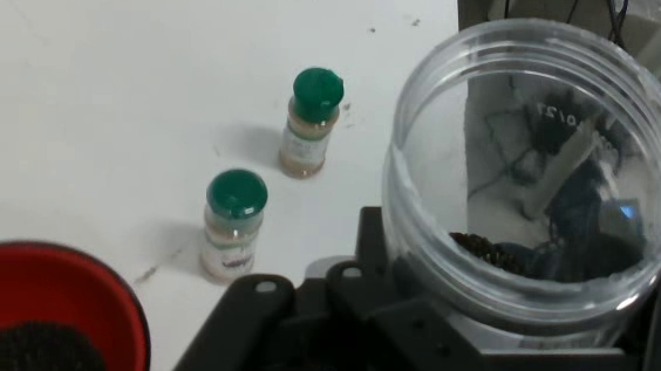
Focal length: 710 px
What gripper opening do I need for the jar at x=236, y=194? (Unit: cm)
Roughly 3.5 cm.
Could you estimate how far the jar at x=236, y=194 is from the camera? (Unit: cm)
Roughly 43.7 cm.
